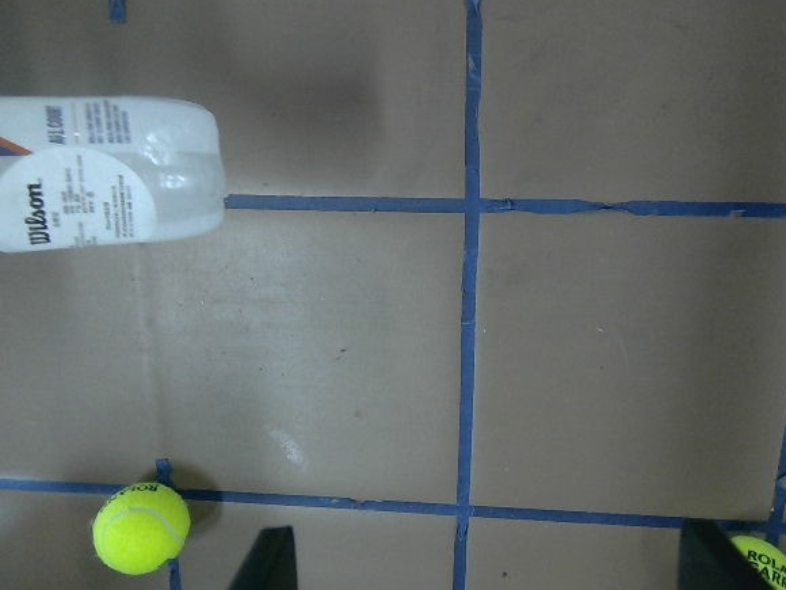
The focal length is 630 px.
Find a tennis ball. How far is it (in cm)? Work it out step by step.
Position in the image: (142, 524)
Endpoints: (117, 493), (163, 562)
Apparent size = sqrt((163 - 117)**2 + (562 - 493)**2) = 83 px
Real size ~ 6.3 cm
Distance = focal length * real size / apparent size = 630 * 6.3 / 83 = 47.8 cm
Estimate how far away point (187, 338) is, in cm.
48.2
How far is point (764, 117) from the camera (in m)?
0.407
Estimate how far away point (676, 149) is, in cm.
41.6
